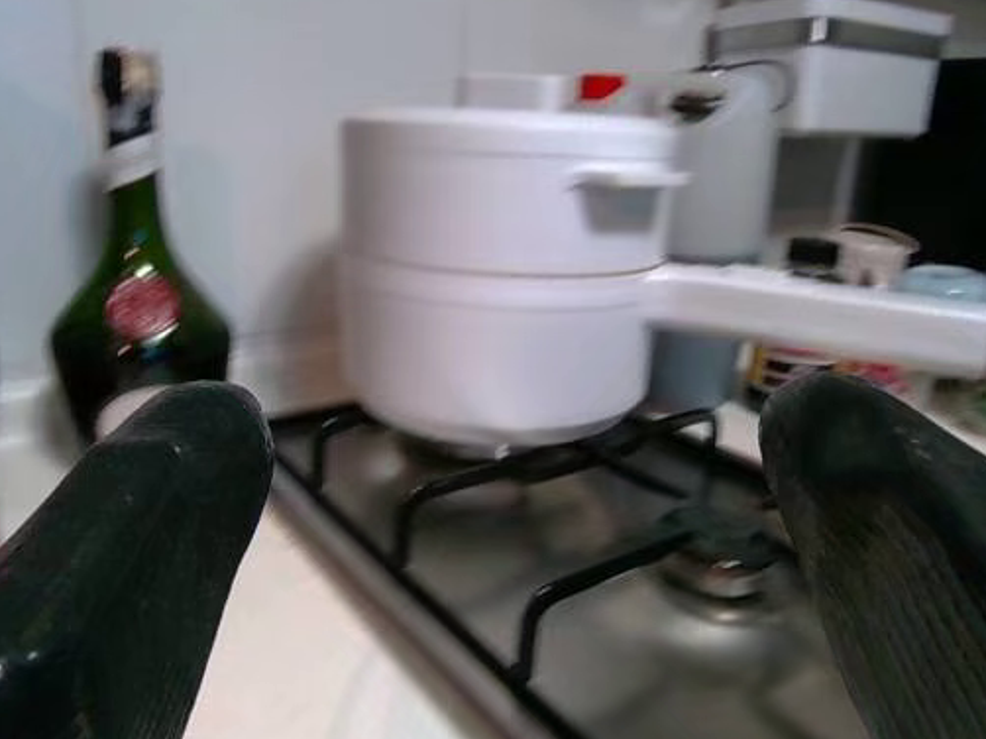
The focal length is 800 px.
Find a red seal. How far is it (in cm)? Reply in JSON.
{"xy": [144, 307], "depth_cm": 42.9}
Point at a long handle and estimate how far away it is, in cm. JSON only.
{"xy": [939, 337], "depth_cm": 37.6}
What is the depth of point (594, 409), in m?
0.430
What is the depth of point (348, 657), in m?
0.330
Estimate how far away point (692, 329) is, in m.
0.431
